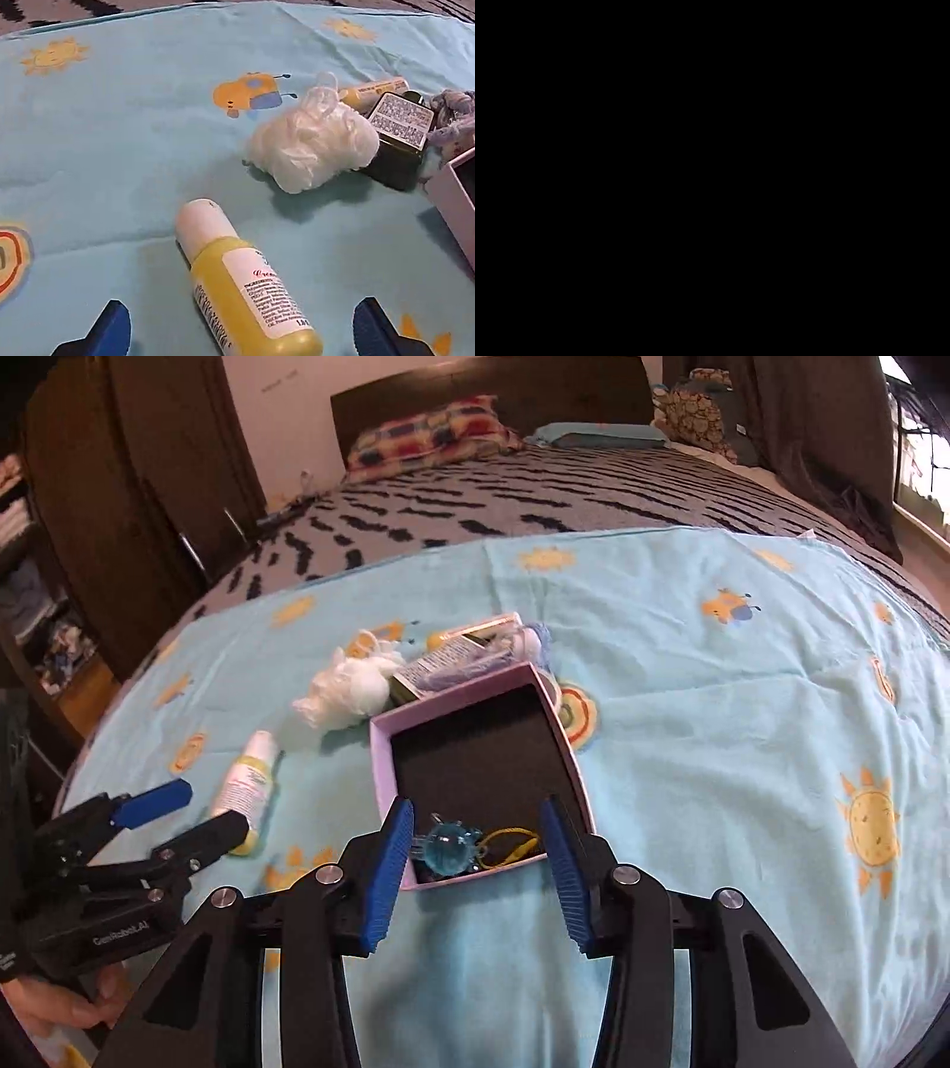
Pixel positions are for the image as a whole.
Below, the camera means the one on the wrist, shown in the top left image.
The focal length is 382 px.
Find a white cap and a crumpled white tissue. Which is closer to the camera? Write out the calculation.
White cap: at (204, 225), depth ≈ 15.0 cm
Crumpled white tissue: at (309, 147), depth ≈ 17.2 cm
Depths: 15.0 < 17.2
Closer to the camera: white cap
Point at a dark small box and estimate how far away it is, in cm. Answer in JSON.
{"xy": [399, 137], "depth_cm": 19.3}
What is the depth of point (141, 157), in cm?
19.9
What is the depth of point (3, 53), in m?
0.29
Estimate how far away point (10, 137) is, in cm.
20.4
